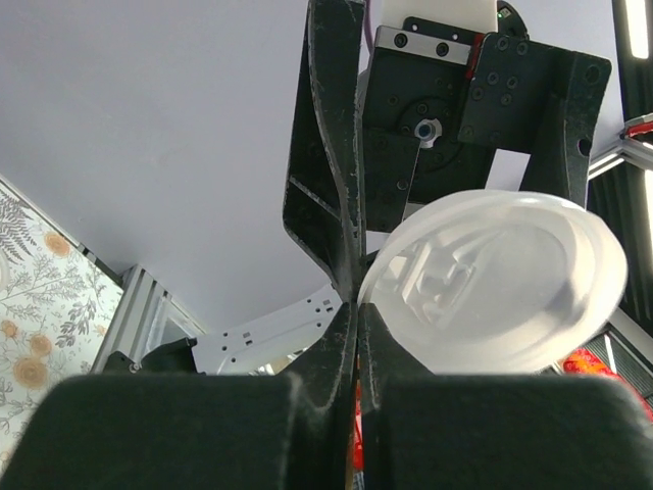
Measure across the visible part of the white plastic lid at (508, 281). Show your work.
Physical size: about 9.8 cm
Edge pixels: (363, 281), (624, 281)
Size in pixels = 624 - 363 = 261 px
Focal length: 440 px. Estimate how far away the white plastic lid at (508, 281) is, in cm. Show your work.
Depth = focal length * physical size / size in pixels = 440 * 9.8 / 261 = 16.5 cm
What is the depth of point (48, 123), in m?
0.643
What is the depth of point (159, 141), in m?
0.693
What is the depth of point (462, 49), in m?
0.204
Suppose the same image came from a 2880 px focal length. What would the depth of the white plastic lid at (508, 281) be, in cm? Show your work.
Depth = focal length * physical size / size in pixels = 2880 * 9.8 / 261 = 108.1 cm
